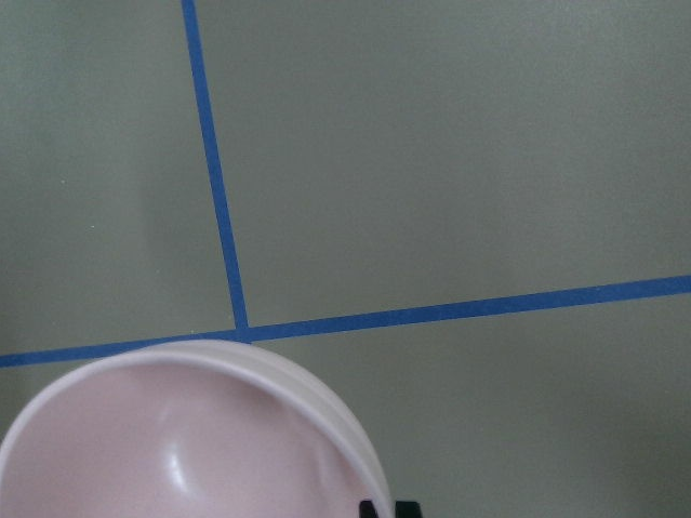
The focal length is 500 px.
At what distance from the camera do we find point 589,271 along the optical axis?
0.292 metres

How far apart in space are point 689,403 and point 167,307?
0.341m

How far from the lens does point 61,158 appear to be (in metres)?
0.383

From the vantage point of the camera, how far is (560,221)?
0.968 ft

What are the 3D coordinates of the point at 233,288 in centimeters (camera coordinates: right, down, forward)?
(-7.9, 2.1, 35.2)

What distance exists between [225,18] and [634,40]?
256mm

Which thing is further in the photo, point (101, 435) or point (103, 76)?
point (103, 76)

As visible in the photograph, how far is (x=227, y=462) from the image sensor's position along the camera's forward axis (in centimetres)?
19.8

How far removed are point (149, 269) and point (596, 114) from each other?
31.4 cm

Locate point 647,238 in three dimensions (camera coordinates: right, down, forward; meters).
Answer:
(0.172, -0.012, 0.284)

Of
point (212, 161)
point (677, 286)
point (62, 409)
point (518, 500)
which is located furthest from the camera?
point (212, 161)

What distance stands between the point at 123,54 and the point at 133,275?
0.162 metres

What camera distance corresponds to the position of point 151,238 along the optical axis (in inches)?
14.43

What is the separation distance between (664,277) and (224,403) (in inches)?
9.79

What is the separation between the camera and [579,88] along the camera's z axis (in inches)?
11.35

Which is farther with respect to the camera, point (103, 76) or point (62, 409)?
point (103, 76)

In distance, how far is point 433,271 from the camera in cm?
31.6

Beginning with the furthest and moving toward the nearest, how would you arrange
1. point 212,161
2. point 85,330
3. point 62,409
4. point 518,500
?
point 85,330 > point 212,161 > point 518,500 > point 62,409

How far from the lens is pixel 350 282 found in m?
0.330

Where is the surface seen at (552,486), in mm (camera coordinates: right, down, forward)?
(126, 139, 305)

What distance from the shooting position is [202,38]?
1.140 feet

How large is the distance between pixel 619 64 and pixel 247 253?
0.257 metres

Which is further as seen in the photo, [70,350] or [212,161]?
[70,350]
